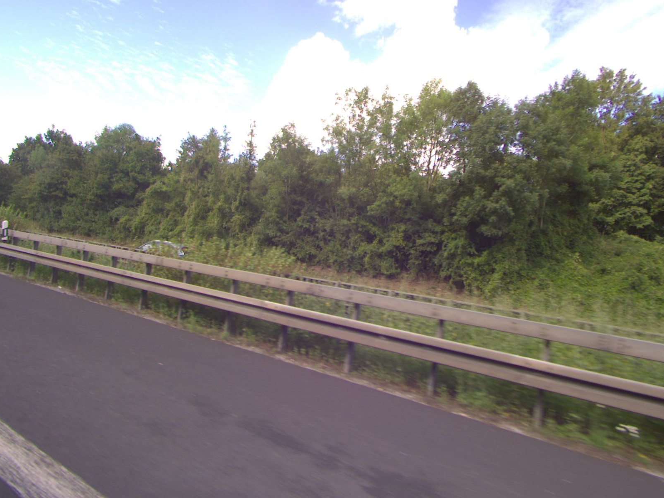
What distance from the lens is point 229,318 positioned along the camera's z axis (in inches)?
303

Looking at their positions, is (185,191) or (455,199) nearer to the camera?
(455,199)

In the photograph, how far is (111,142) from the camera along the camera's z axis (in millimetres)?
48356

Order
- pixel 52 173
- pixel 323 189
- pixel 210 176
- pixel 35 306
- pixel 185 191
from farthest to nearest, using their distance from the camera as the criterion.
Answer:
pixel 52 173
pixel 185 191
pixel 210 176
pixel 323 189
pixel 35 306

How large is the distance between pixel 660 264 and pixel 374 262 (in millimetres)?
16747

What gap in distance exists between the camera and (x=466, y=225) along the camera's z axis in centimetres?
2537

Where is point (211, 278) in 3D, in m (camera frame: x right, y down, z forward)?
(-2.57, 0.61, 8.73)

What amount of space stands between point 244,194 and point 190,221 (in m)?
7.73

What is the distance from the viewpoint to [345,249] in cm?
2991

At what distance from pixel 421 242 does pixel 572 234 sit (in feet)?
32.9

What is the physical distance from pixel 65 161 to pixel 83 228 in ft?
31.4

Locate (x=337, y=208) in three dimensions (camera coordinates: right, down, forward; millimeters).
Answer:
(414, -2930, 30941)

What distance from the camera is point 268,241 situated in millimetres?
33838

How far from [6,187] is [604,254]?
74477 millimetres

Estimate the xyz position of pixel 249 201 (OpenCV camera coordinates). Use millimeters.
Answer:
(-7236, -4025, 36069)

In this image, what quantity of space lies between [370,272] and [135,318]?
72.9 ft

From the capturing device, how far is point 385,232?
3037 cm

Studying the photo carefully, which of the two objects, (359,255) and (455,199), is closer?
(455,199)

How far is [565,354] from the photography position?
6259 millimetres

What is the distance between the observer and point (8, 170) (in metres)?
59.9

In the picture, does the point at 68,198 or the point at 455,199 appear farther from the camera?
the point at 68,198

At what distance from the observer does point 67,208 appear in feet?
159

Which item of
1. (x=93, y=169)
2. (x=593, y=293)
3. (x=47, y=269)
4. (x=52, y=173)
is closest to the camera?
(x=47, y=269)
